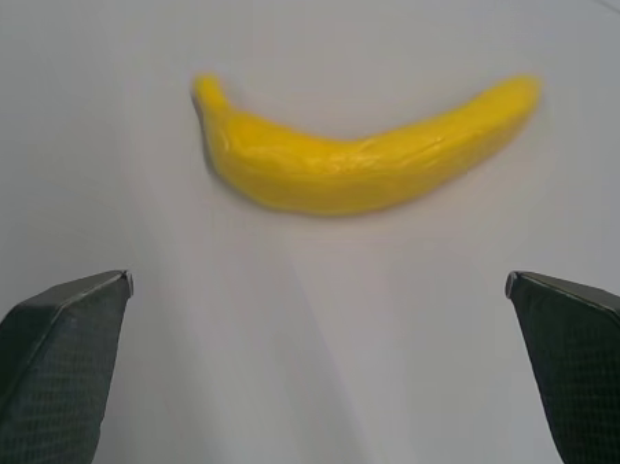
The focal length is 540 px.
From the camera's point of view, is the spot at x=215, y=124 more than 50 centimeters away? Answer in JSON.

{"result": false}

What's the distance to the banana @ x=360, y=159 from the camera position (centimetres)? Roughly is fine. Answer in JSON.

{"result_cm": 20}

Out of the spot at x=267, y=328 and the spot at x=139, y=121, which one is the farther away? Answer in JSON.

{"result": "spot at x=139, y=121"}

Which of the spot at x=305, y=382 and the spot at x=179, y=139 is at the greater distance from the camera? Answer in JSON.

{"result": "spot at x=179, y=139"}

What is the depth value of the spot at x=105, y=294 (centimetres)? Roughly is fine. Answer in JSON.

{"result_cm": 9}

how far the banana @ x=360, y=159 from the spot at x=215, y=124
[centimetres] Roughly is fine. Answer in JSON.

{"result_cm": 6}

